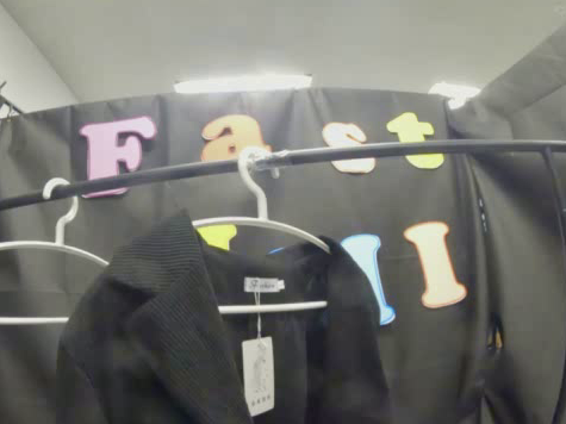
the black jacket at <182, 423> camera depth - 240mm
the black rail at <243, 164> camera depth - 426mm
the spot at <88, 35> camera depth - 2359mm
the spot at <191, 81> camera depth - 3081mm
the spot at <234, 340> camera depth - 366mm
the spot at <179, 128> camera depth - 1364mm
